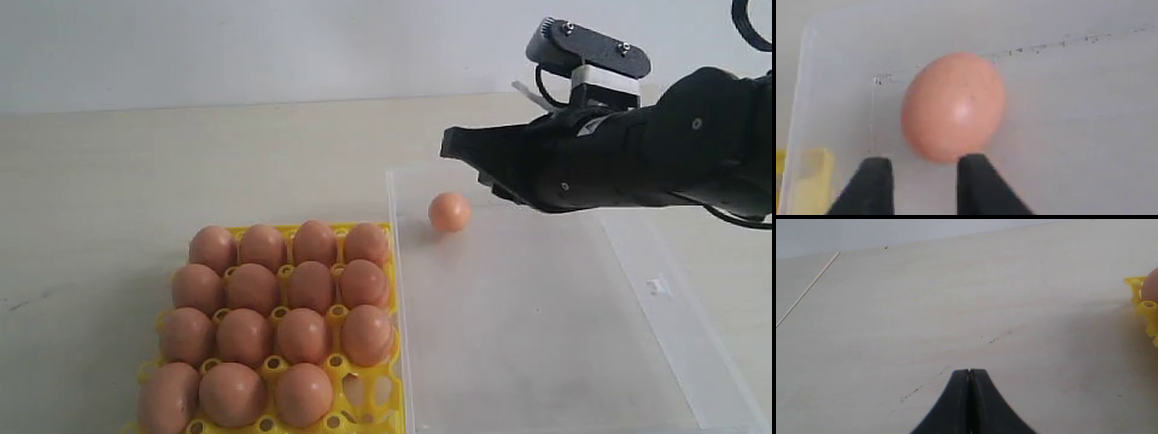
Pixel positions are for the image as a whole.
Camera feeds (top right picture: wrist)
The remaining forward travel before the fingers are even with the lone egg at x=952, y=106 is 104 millimeters.
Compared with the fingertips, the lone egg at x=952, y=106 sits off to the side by 14 millimeters right.
